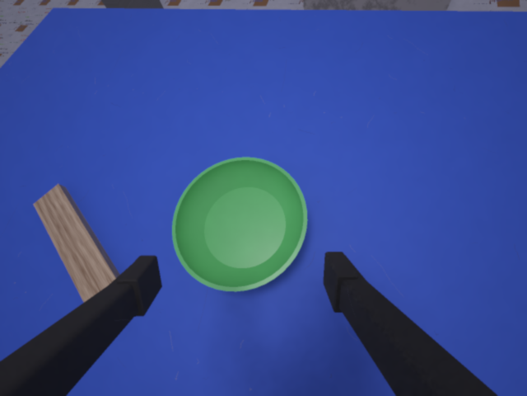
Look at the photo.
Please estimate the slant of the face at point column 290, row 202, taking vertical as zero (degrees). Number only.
40

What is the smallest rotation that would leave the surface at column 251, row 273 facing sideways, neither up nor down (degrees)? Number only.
44

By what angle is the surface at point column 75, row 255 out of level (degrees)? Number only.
0

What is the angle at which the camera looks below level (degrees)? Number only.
66

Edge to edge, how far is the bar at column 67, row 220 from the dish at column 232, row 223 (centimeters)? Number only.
6.5

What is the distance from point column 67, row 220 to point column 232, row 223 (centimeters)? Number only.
18.4

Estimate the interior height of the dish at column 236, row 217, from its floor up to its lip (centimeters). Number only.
2.5

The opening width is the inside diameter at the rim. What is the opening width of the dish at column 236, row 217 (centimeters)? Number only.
11.3

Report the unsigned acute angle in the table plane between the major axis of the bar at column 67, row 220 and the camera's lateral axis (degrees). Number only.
46

